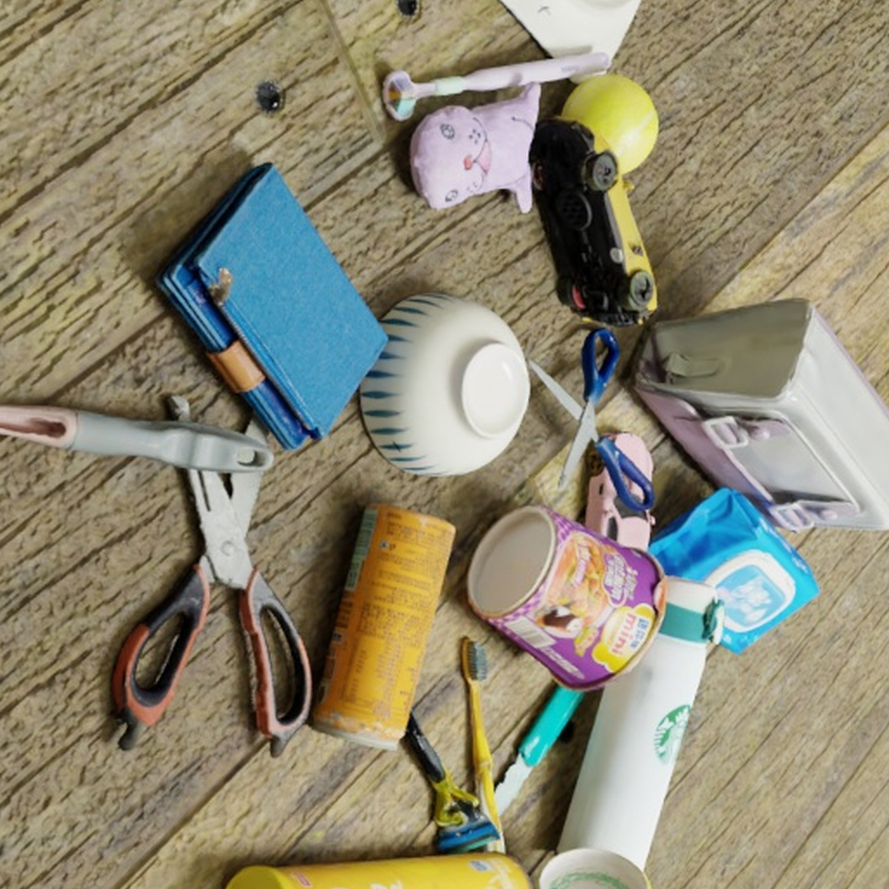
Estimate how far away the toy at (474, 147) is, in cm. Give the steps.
Endpoints: (408, 147), (530, 147)
Physical size ≈ 7.7 cm
Size in the image = 530 − 408 = 122 px
Focal length ≈ 1590 px
Depth = focal length × physical size ÷ size in the image = 1590 × 7.7 ÷ 122 = 100.4 cm
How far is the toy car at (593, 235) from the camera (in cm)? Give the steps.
Endpoints: (565, 121), (615, 327)
Physical size ≈ 14.3 cm
Size in the image = √((615 − 565)² + (327 − 121)²) = 212 px
Depth = focal length × physical size ÷ size in the image = 1590 × 14.3 ÷ 212 = 107.2 cm
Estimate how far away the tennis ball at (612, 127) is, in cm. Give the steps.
Endpoints: (577, 84), (653, 148)
Physical size ≈ 6.7 cm
Size in the image = √((653 − 577)² + (148 − 84)²) = 99 px
Depth = focal length × physical size ÷ size in the image = 1590 × 6.7 ÷ 99 = 107.6 cm
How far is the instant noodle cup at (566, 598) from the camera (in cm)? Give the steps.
Endpoints: (489, 527), (642, 653)
Physical size ≈ 13.3 cm
Size in the image = √((642 − 489)² + (653 − 527)²) = 198 px
Depth = focal length × physical size ÷ size in the image = 1590 × 13.3 ÷ 198 = 106.8 cm
